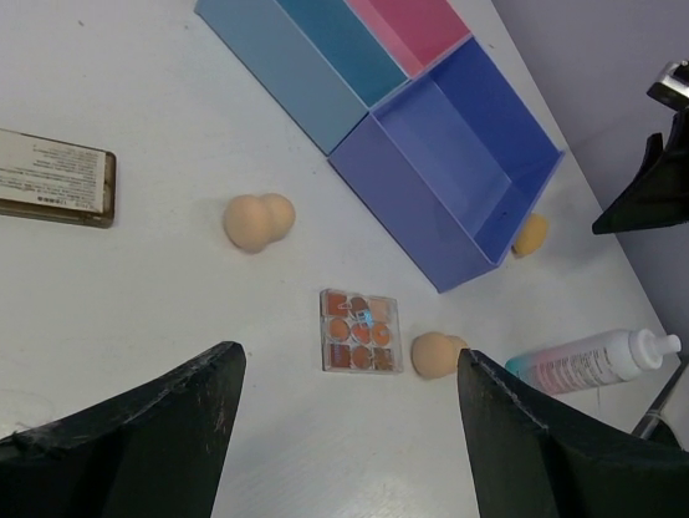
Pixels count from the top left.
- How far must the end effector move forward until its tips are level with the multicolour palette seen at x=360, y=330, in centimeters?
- Approx. 15.5 cm
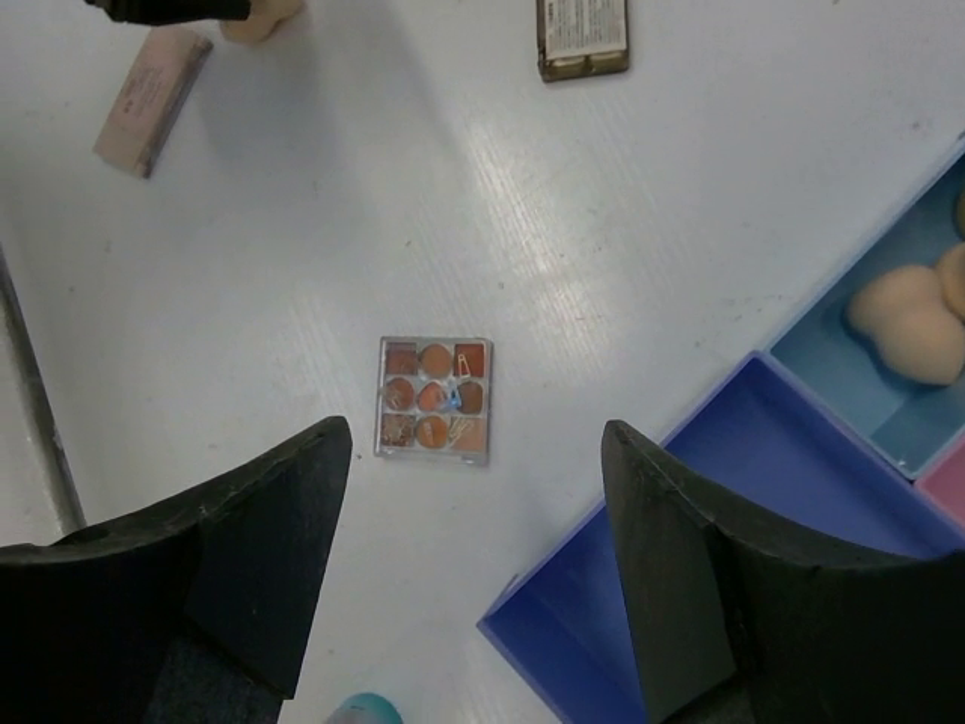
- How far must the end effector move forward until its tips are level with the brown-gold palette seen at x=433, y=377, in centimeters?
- Approx. 13.1 cm
